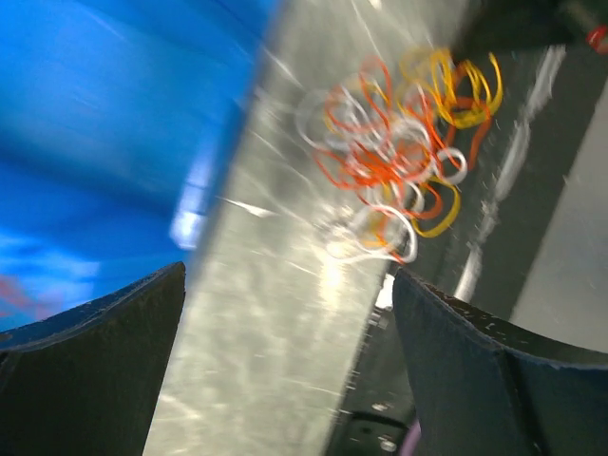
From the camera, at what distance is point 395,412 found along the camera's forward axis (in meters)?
0.33

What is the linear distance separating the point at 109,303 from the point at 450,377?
0.09 m

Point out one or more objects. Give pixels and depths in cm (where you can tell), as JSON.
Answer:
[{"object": "blue bin", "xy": [114, 142], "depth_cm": 27.4}, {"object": "cables", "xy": [389, 162]}]

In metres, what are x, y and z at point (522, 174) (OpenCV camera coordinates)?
(0.174, -0.044, 0.291)

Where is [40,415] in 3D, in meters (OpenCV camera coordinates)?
(-0.049, 0.034, 0.068)

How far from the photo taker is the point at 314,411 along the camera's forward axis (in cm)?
33.3

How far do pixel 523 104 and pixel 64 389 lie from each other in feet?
1.07

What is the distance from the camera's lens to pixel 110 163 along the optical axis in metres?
0.28

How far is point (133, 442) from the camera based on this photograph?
10.5cm

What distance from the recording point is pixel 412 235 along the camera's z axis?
30.2 cm

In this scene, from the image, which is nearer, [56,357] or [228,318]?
[56,357]

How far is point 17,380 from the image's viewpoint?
6.3cm

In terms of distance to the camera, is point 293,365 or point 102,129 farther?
point 293,365

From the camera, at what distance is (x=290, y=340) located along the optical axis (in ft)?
1.04

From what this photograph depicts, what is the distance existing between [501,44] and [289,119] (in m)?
0.15

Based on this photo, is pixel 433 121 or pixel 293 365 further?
pixel 293 365

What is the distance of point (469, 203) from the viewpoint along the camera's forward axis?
297 millimetres

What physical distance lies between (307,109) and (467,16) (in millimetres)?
135
